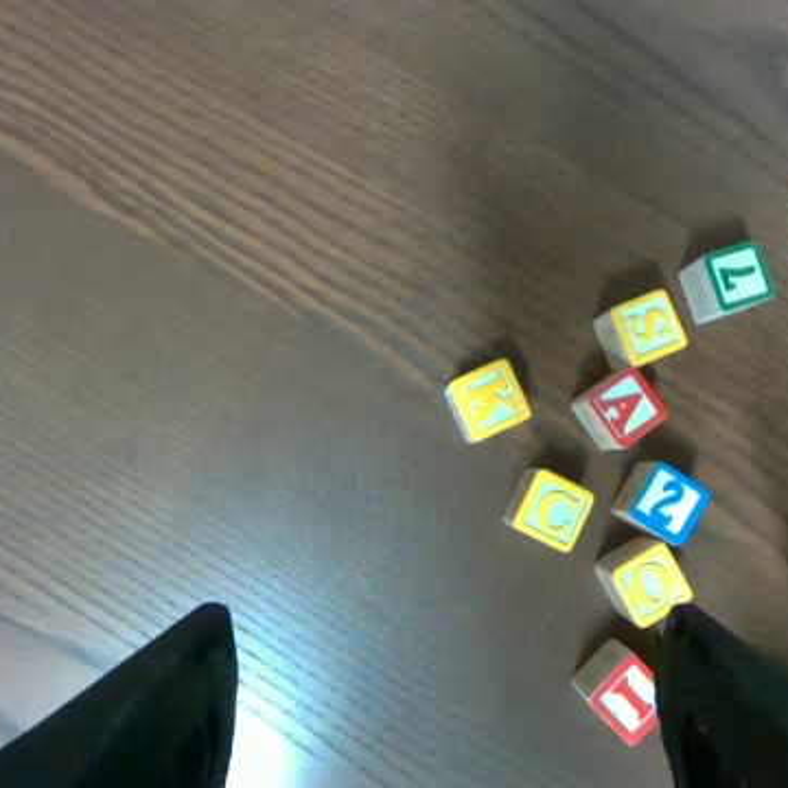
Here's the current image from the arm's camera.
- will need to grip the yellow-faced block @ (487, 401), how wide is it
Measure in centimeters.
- Best guess: 3.2 centimetres.
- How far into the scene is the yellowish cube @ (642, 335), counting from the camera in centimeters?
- Estimated at 33.7 centimetres.
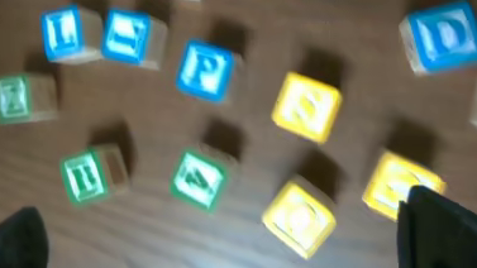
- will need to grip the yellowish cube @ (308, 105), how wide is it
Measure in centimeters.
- Best guess: 3.2 centimetres.
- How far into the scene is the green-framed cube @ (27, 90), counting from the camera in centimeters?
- Estimated at 28.5 centimetres.
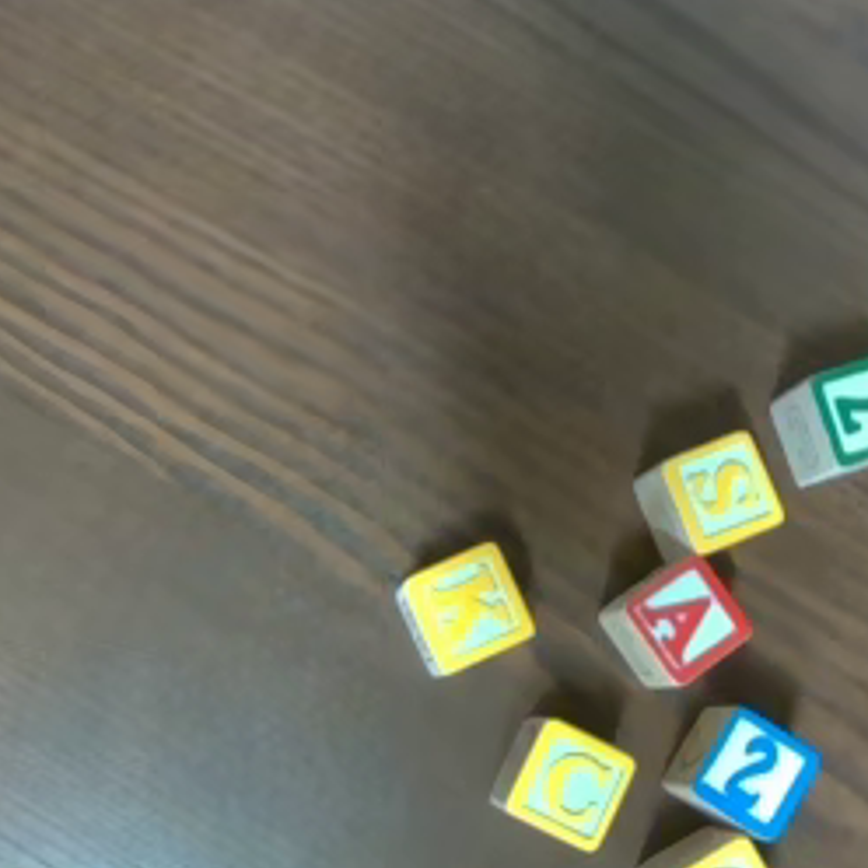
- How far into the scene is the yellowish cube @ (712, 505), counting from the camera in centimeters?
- Estimated at 33.7 centimetres.
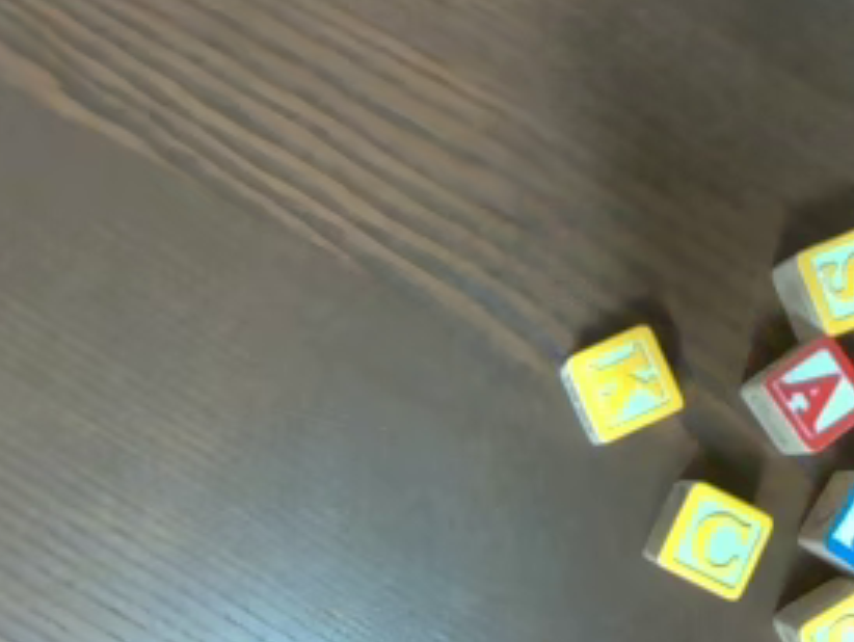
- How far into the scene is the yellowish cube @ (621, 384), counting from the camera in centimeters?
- Estimated at 32.9 centimetres.
